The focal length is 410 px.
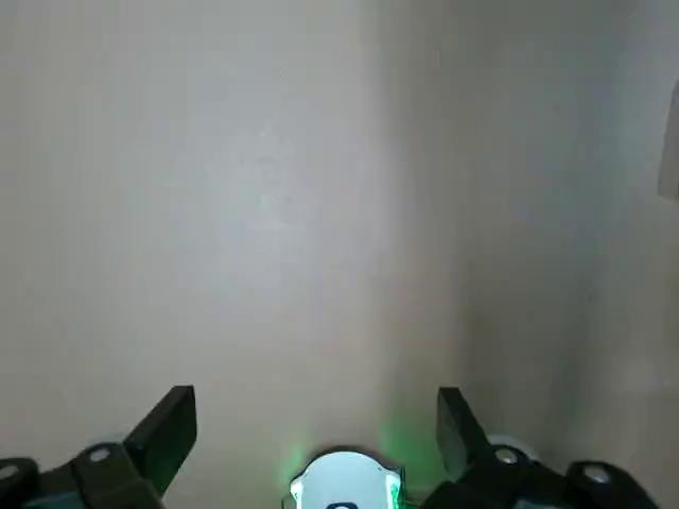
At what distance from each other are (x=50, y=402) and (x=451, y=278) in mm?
654

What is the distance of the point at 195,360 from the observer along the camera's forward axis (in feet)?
2.030

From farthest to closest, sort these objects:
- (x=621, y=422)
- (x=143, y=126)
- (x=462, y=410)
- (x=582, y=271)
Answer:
(x=621, y=422), (x=582, y=271), (x=143, y=126), (x=462, y=410)

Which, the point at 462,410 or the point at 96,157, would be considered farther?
the point at 96,157

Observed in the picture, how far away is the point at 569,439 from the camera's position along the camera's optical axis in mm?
674

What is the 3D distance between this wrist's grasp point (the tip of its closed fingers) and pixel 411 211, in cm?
40.3

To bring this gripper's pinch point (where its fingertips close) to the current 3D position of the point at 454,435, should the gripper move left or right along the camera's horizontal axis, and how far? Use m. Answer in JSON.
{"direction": "right", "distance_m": 0.040}

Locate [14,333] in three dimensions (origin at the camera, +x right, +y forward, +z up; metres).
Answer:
(-0.483, 0.603, -0.108)

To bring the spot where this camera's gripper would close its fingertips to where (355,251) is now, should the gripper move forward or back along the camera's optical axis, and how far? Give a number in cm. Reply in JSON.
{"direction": "forward", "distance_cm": 39.6}

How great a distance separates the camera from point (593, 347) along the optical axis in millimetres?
607

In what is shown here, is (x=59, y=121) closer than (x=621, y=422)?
Yes

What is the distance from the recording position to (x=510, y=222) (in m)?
0.535

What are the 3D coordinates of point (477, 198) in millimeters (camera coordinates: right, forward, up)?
(174, 524, 78)

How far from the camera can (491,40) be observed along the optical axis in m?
0.456

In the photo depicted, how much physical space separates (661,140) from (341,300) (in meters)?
0.447

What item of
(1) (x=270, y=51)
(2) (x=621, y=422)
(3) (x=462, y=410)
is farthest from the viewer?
(2) (x=621, y=422)

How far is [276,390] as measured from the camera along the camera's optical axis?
2.098 feet

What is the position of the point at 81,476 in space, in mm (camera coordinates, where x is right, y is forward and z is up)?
(-57, 89, -47)

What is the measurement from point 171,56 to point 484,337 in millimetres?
548

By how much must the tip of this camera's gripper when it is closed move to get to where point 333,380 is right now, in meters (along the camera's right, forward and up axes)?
(-0.004, 0.475, -0.133)

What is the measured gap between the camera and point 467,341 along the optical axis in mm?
604

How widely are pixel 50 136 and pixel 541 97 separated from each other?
1.936 feet

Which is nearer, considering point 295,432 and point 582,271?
point 582,271

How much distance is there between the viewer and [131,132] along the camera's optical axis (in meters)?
0.495

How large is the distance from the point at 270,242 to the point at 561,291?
0.409m

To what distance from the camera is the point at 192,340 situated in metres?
0.606

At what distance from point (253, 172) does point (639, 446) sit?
0.756 metres
